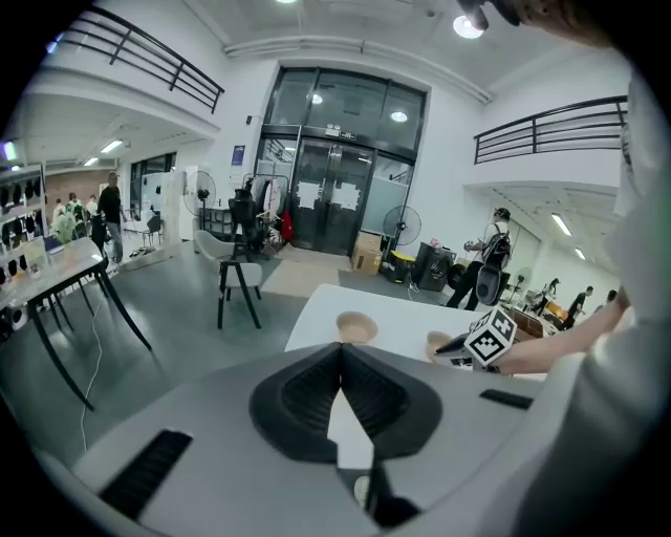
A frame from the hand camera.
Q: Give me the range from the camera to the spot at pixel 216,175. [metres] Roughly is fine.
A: Approximately 2.8 m.
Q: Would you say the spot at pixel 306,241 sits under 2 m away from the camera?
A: No
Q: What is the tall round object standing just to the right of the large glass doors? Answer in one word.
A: Fan
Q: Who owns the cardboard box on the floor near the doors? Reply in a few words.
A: Can't tell from the photo
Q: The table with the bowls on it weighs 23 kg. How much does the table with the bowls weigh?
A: The table weighs 23 kg.
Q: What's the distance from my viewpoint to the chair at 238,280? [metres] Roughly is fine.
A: Depth: 1.1 m.
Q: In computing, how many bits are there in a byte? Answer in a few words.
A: Eight bits
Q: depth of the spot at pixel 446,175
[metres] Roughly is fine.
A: It's 2.8 m away.
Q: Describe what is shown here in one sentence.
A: A wide fisheye view from a gripper shows a white table with small bowls in a large, high-ceilinged room, with chairs, fans, people and dark double doors in the background.
